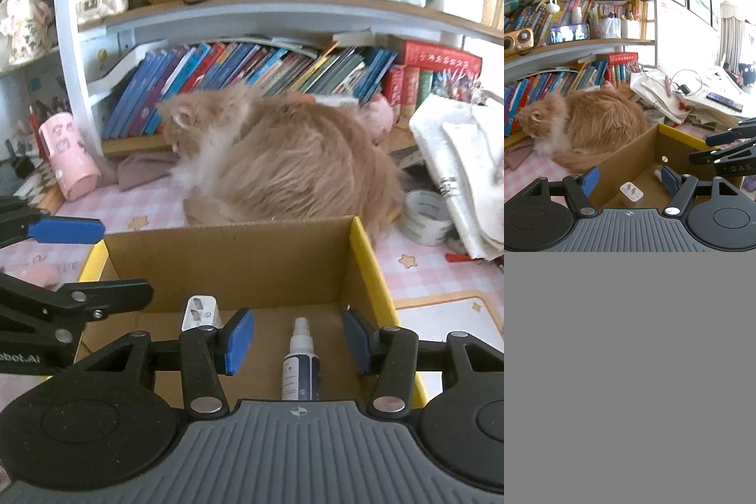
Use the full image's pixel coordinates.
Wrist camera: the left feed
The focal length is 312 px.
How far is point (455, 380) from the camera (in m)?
0.063
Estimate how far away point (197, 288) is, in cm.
29.8
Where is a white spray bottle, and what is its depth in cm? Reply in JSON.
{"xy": [301, 359], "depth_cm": 25.3}
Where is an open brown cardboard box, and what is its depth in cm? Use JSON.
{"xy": [241, 263], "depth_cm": 28.3}
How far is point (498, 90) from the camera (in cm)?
55.8
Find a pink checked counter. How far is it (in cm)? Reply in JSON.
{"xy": [428, 279], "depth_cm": 36.8}
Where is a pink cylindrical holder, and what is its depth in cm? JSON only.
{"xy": [71, 155], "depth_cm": 43.9}
